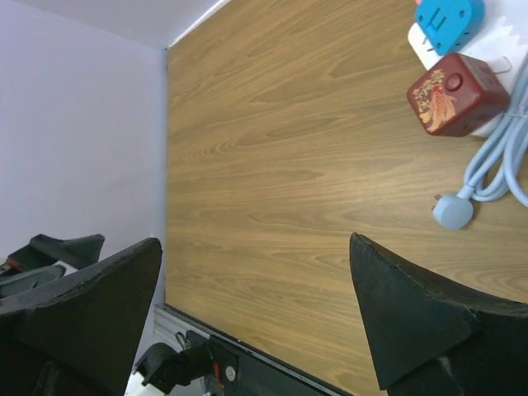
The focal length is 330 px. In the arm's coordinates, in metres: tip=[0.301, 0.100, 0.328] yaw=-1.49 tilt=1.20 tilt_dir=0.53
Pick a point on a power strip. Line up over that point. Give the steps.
Power strip: pixel (499, 44)
Where the gripper would land: (471, 238)
Offset right in the picture ~ 0.052 m
Offset up in the picture ~ 0.176 m
Picture right, in the arm's axes = (cos(yaw), sin(yaw)) = (cos(-1.49), sin(-1.49)) = (0.081, -0.997)
Picture up, in the arm's axes = (-sin(yaw), cos(yaw)) = (0.997, 0.081)
Move = offset right * picture right + offset up * picture up = 0.052 * (0.081, -0.997) + 0.176 * (0.997, 0.081) = (0.180, -0.038) m
New position = tip + move = (0.301, 0.100) + (0.180, -0.038) = (0.481, 0.062) m
Distance to move = sqrt(0.180**2 + (-0.038)**2) = 0.184 m
Lined up already (within 0.02 m)? 0.184 >= 0.02, so no
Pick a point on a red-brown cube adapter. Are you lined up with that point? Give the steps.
Red-brown cube adapter: pixel (459, 95)
Where the gripper would land: (471, 238)
Offset right in the picture ~ 0.031 m, after correcting for the viewing angle (in raw pixels, the point is left of the landing spot)
Offset up in the picture ~ 0.121 m
Picture right, in the arm's axes = (cos(yaw), sin(yaw)) = (cos(-1.49), sin(-1.49)) = (0.081, -0.997)
Picture up, in the arm's axes = (-sin(yaw), cos(yaw)) = (0.997, 0.081)
Move = offset right * picture right + offset up * picture up = 0.031 * (0.081, -0.997) + 0.121 * (0.997, 0.081) = (0.123, -0.021) m
New position = tip + move = (0.301, 0.100) + (0.123, -0.021) = (0.424, 0.079) m
Distance to move = sqrt(0.123**2 + (-0.021)**2) = 0.125 m
Lined up (within 0.02 m)? 0.125 >= 0.02, so no
